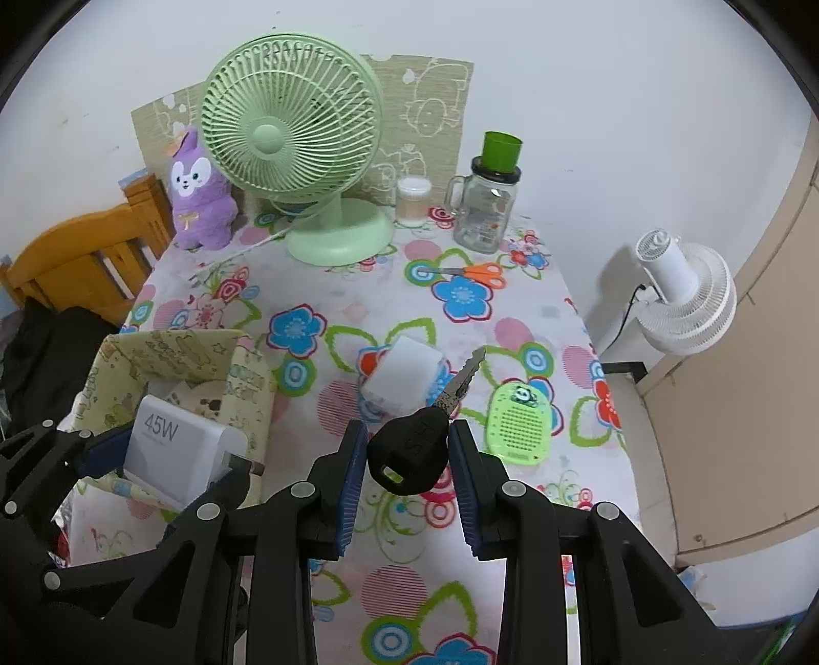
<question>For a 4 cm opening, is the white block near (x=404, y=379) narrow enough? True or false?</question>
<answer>False</answer>
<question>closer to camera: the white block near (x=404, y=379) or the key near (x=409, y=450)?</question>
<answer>The key</answer>
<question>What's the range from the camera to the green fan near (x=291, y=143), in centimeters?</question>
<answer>24.4 cm</answer>
